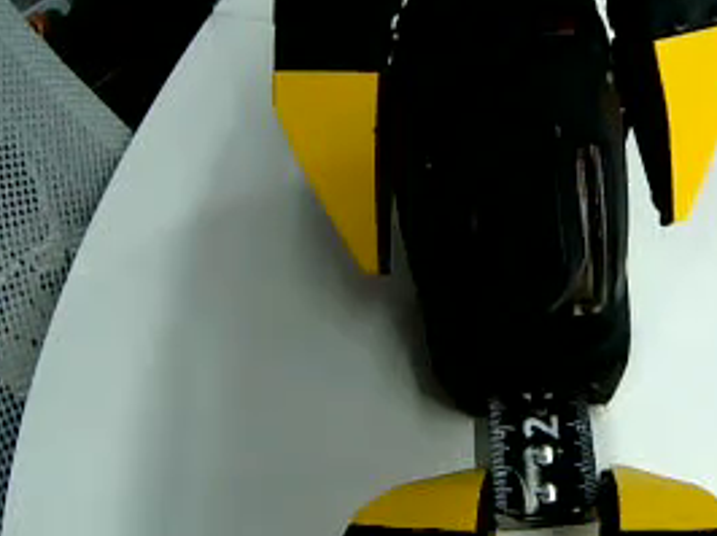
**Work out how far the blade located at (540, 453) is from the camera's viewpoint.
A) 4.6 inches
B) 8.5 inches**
A

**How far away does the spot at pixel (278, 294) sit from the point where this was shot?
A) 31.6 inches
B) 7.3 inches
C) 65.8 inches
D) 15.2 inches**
B

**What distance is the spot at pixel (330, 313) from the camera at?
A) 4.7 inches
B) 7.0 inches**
B

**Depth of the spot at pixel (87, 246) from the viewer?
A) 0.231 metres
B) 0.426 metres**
A

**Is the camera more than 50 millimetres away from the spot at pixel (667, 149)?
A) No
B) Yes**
B

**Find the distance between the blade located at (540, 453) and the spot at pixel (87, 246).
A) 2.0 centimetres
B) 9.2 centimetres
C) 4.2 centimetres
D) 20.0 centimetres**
D

